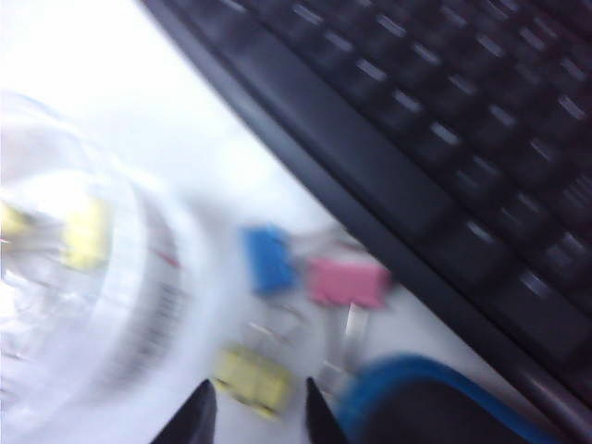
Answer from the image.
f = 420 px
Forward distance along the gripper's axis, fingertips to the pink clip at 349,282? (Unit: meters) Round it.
For the fingertips to be even with the pink clip at 349,282, the arm must advance 0.06 m.

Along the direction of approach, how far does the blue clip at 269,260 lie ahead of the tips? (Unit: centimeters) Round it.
Along the tool axis, the blue clip at 269,260 sits beyond the tool tip by 6 cm.

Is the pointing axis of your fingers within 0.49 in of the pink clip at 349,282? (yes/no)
No.

